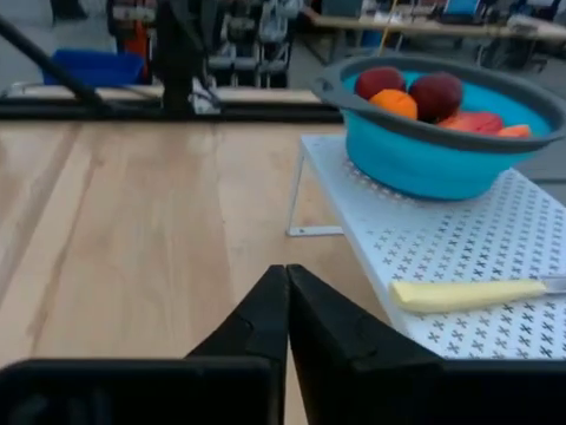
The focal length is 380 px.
For the spot at 448,51 and the spot at 137,124, how much farther from the camera is the first (cm)? -> 380.5 centimeters
Now determine: the spot at 505,21 or the spot at 303,231, which is farther from the camera? -> the spot at 505,21
distance camera the spot at 31,282
Give it in cm. -> 38.4 centimeters
Please tell me the depth of the spot at 109,345 as seen from the camera. Give it in cm. -> 34.3 centimeters
What is the direct line distance between the spot at 505,21 and the spot at 448,51 (cm)? -> 192.6 centimeters
distance camera the spot at 5,318
Give it in cm. -> 34.6 centimeters
I need the actual distance from the spot at 109,345 to the spot at 31,282, not the on-screen one. Give it in cm. -> 12.4 centimeters
